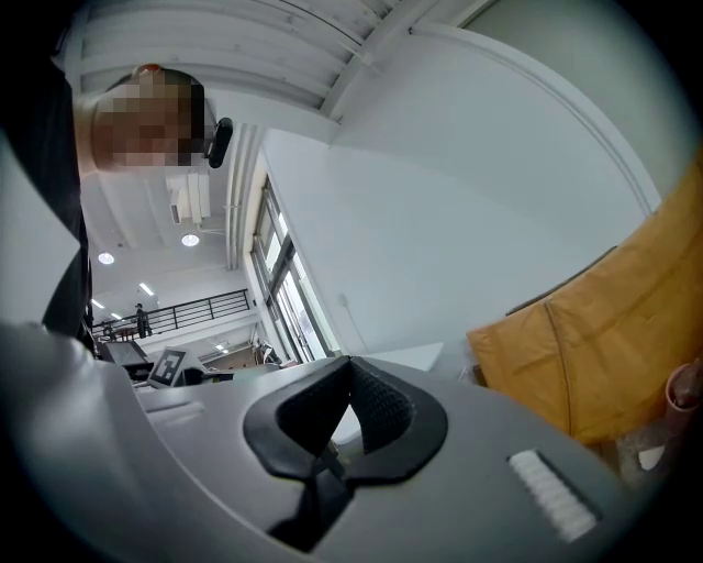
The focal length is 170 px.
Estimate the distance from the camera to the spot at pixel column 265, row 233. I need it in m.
4.50 metres
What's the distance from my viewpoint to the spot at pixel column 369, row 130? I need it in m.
0.96 metres
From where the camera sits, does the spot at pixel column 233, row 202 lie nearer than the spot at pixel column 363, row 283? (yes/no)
No
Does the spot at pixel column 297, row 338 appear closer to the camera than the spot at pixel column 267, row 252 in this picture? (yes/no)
Yes
